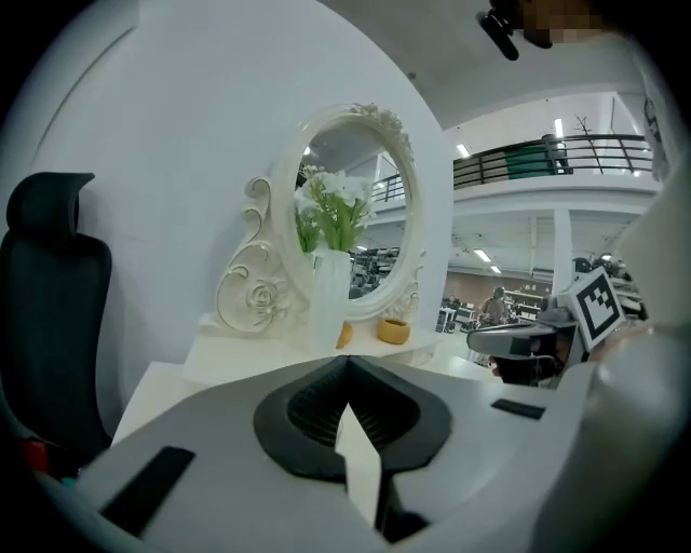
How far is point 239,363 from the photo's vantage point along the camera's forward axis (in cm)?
21.5

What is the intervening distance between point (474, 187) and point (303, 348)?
336.3 cm

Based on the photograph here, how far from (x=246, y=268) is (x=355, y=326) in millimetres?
313

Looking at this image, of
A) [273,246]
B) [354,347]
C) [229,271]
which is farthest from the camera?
[354,347]

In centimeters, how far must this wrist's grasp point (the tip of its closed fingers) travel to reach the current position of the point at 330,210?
23.5

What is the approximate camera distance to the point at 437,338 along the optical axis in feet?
1.804

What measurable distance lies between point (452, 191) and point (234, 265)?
1.189 m

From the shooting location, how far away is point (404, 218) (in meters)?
0.606

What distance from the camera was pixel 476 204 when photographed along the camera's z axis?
219.8 centimetres

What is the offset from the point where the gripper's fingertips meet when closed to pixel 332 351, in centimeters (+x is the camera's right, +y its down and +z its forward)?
(-3.9, 10.1, 20.6)

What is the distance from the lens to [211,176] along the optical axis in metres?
0.250

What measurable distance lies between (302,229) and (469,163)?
12.585 ft

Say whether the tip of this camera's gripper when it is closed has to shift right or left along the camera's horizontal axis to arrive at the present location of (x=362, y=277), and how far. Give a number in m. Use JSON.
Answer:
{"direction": "right", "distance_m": 0.043}

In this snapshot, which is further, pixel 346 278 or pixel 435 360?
pixel 435 360

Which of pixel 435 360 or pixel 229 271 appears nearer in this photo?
pixel 229 271

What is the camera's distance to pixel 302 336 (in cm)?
35.9

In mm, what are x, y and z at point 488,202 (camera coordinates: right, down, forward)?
(2315, -1211, 2031)

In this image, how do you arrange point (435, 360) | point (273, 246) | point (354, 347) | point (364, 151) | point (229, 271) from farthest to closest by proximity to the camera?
point (435, 360)
point (364, 151)
point (354, 347)
point (273, 246)
point (229, 271)

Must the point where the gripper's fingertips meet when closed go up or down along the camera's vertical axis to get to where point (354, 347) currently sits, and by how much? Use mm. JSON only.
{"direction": "down", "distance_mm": 119}

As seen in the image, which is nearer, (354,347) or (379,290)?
(354,347)

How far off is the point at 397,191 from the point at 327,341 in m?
0.585

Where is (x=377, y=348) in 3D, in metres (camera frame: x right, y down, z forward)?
(0.078, 0.184, 0.392)

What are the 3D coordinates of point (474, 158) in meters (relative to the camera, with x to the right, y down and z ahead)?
(2.495, -2.318, 2.277)

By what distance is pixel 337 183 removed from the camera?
0.762ft

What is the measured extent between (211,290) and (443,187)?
1073 millimetres

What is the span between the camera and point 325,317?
29.3 centimetres

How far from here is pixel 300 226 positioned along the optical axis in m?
0.419
